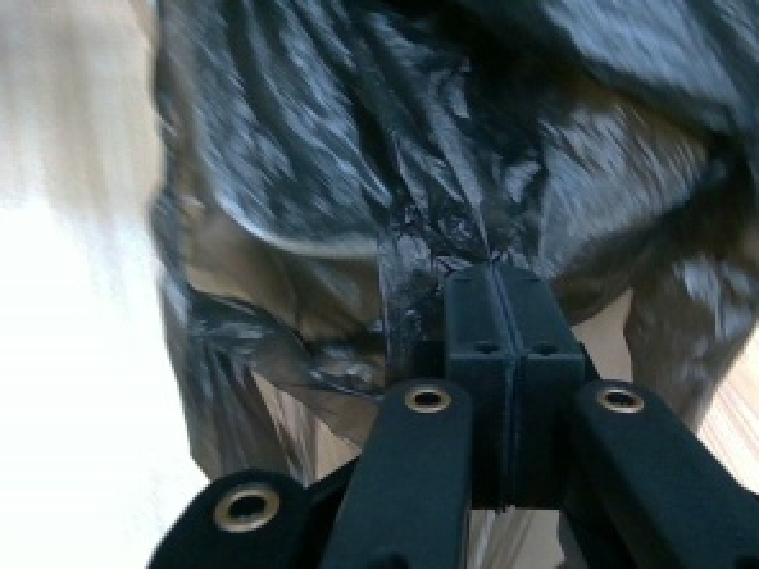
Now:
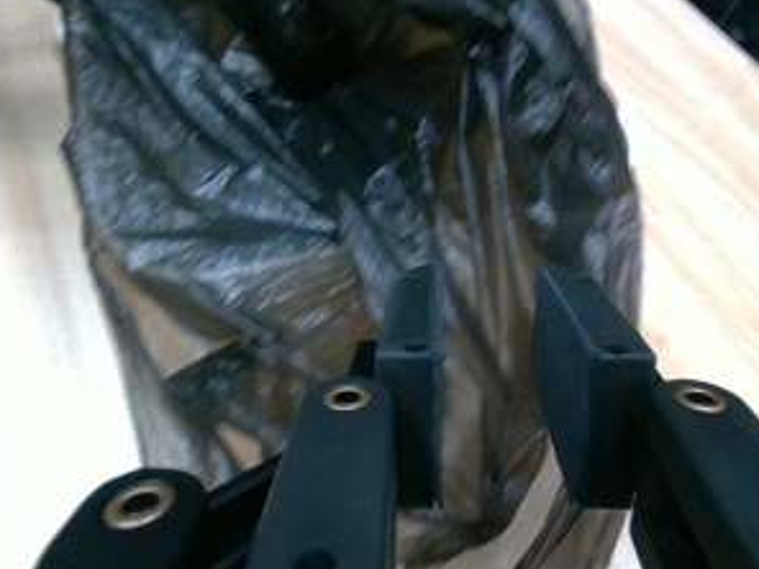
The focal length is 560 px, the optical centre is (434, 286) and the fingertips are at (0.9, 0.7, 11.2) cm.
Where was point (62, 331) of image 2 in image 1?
[107, 267]
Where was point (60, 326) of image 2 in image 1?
[105, 262]
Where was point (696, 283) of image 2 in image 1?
out of view
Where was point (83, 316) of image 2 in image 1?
[130, 257]
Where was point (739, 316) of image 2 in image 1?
out of view
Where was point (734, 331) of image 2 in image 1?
out of view
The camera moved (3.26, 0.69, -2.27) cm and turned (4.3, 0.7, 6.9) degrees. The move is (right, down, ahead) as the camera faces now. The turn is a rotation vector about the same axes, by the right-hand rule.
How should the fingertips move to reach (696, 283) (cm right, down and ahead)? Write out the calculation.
In image 1: out of view, so can't triangulate
Estimated depth ≈ 33.0 cm
Right of the camera = (x − centre x) × depth / focal length = (696 − 434) × 33.0 / 560 = 15.4 cm
Down from the camera = (y − centre y) × depth / focal length = (283 − 286) × 33.0 / 560 = -0.2 cm
Offset = (right, down, depth) − fingertips = (15.4, -0.2, 33.0) − (0.9, 0.7, 11.2) = (14.5, -0.9, 21.8) cm
Between the fingers? no
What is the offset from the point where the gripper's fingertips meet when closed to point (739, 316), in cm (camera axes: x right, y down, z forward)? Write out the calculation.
In image 1: out of view, so can't triangulate
Estimated depth ≈ 32.2 cm
Right of the camera ≈ 17.7 cm
Down from the camera ≈ 1.8 cm
Offset = (right, down, depth) − fingertips = (17.7, 1.8, 32.2) − (0.9, 0.7, 11.2) = (16.8, 1.1, 21.0) cm
Between the fingers? no
